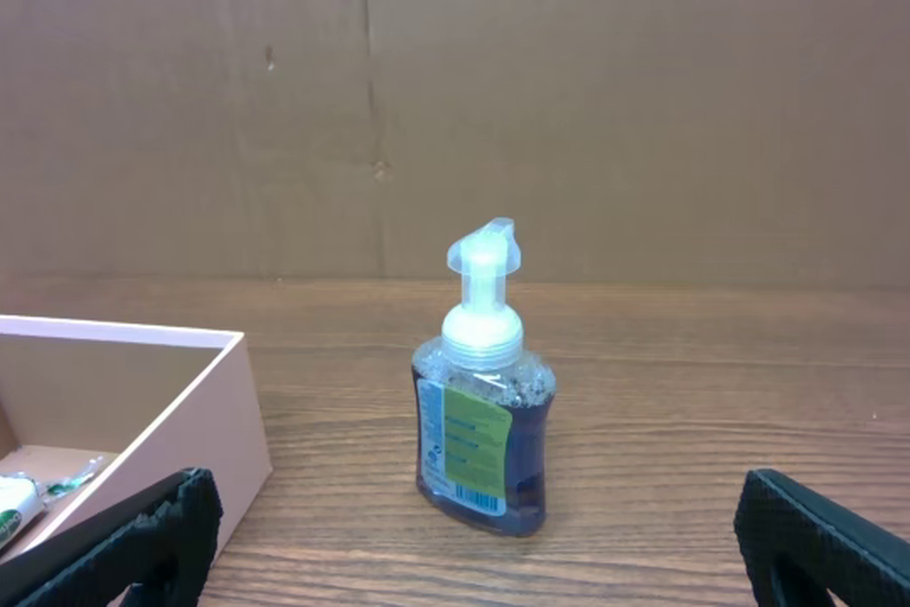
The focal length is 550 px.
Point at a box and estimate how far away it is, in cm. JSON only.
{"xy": [61, 390], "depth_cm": 34.6}
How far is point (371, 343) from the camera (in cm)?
50.6
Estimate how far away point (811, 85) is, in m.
0.53
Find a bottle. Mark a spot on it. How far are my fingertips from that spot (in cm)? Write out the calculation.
Where the fingertips would meet: at (469, 502), depth ~ 9.5 cm
Bottle: at (484, 381), depth ~ 27.6 cm
Forward = object depth - fingertip depth = 27.6 - 9.5 = 18.1 cm
Right of the fingertips ~ 0.7 cm
Down from the fingertips ~ 0.6 cm
Total distance = sqrt(forward**2 + right**2 + down**2) = sqrt(18.1**2 + 0.7**2 + 0.6**2) = 18.1 cm
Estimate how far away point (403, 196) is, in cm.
59.6
